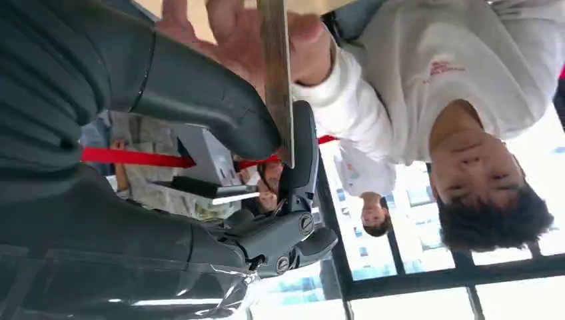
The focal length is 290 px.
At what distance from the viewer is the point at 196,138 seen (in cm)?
128.2

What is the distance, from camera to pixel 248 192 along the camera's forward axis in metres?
1.419
